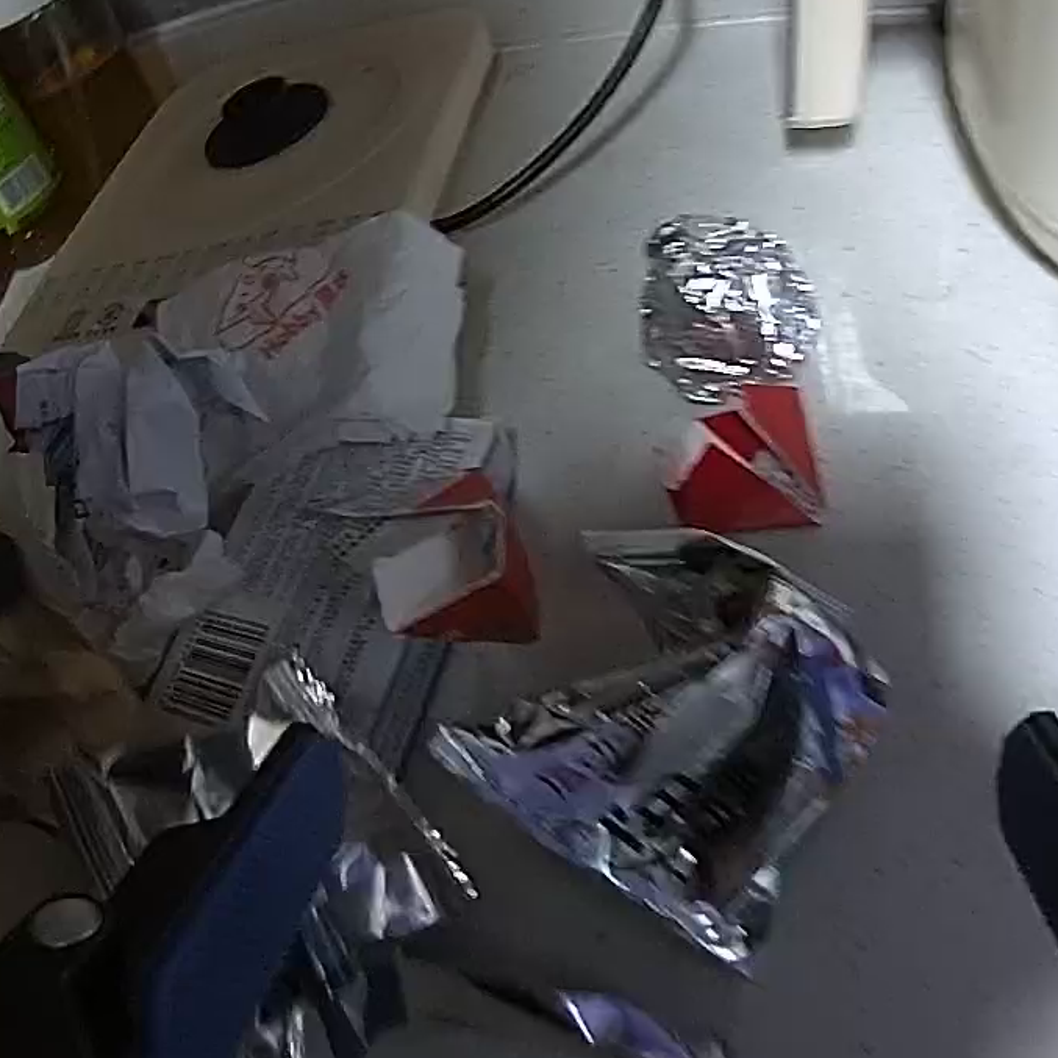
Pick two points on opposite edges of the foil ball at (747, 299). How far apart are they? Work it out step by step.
True span ≈ 4.8 cm
Endpoints: (640, 331), (809, 281)
Span in pixels = √((809 − 640)² + (331 − 281)²) = 176 px
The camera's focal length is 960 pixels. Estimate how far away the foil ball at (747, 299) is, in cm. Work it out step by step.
Distance from the camera = focal length × true span / span in pixels = 960 × 4.8 / 176 = 26.2 cm
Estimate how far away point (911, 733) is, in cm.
20.0
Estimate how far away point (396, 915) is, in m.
0.17
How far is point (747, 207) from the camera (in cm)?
31.8
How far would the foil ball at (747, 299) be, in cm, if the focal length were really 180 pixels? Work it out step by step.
Distance from the camera = focal length × true span / span in pixels = 180 × 4.8 / 176 = 4.9 cm
